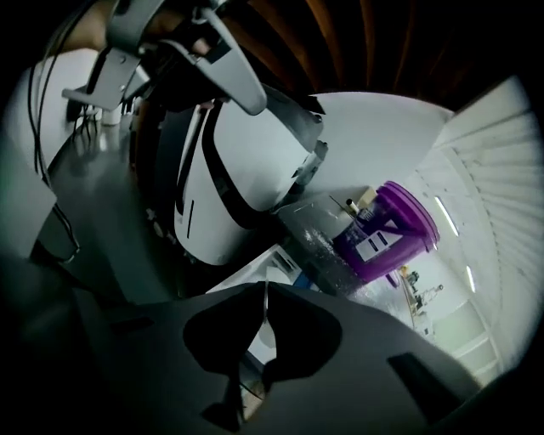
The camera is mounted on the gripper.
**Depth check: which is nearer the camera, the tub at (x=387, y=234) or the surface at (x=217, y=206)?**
the tub at (x=387, y=234)

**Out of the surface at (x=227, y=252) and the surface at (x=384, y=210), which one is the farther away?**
the surface at (x=227, y=252)

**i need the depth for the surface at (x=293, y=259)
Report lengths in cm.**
approximately 20.1 cm

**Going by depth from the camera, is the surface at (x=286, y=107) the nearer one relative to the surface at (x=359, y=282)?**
no

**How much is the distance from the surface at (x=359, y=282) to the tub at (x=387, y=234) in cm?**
approximately 10.0 cm

